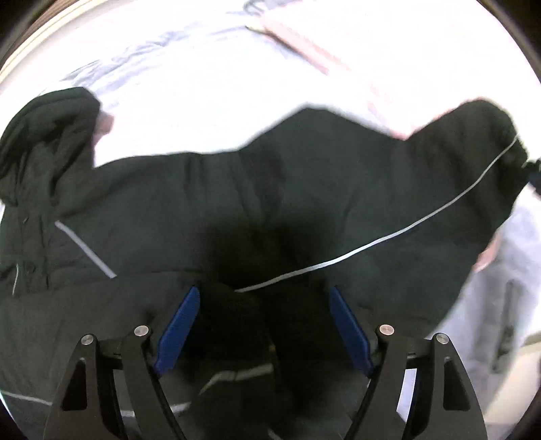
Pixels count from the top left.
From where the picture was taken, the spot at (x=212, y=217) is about 15 centimeters away.
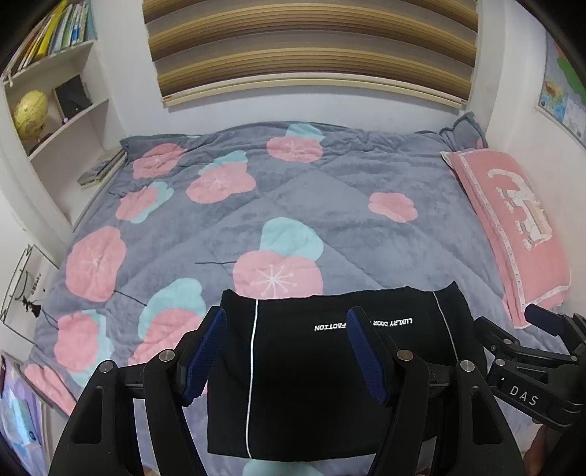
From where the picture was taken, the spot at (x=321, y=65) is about 65 centimeters away.
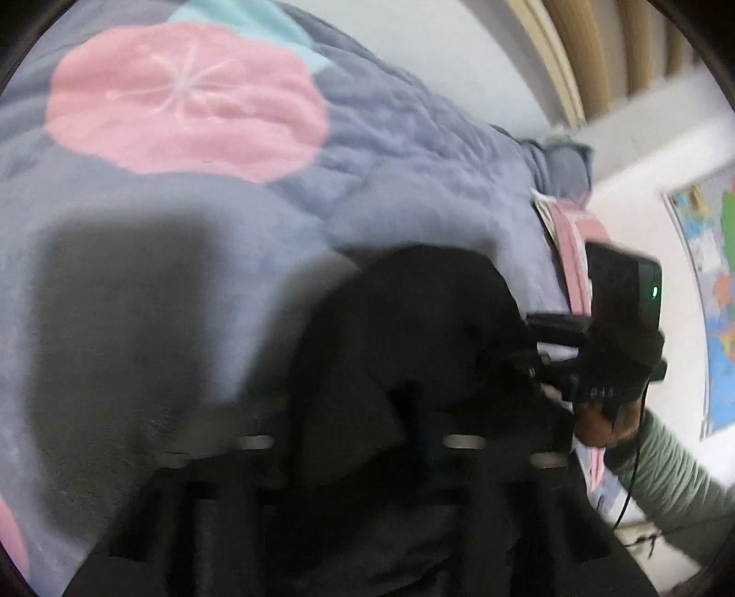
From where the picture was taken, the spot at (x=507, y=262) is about 32 centimeters away.
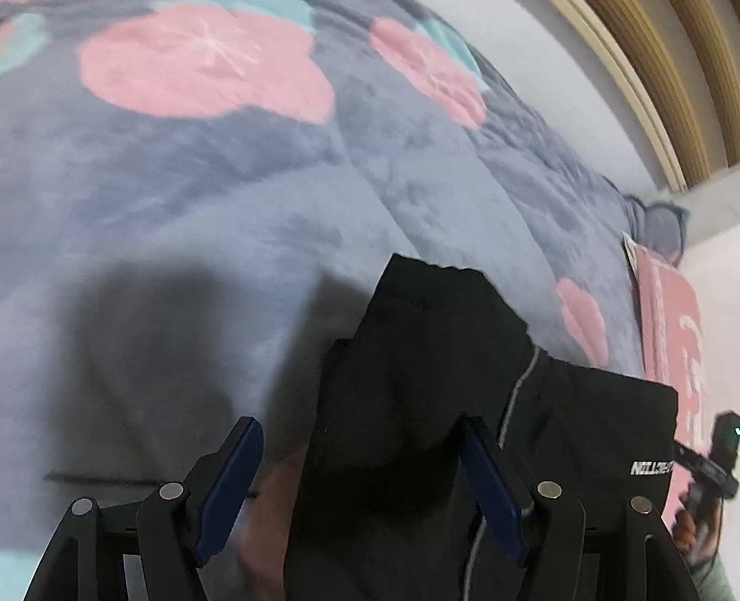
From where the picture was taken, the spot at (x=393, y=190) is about 26 centimeters away.
